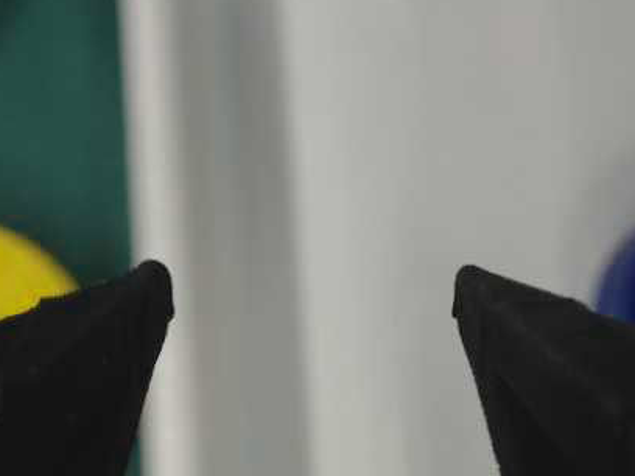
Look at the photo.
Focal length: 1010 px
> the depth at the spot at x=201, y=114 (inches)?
From the viewpoint of this photo, the spot at x=201, y=114 is 9.9 in away.
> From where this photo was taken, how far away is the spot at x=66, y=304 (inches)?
Measured from the camera, the spot at x=66, y=304 is 5.0 in away.
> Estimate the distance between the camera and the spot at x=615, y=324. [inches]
The estimated depth of the spot at x=615, y=324 from the camera is 4.6 in.
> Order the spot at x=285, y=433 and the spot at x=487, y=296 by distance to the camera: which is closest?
Depth-wise, of the spot at x=285, y=433 and the spot at x=487, y=296, the nearer is the spot at x=487, y=296.
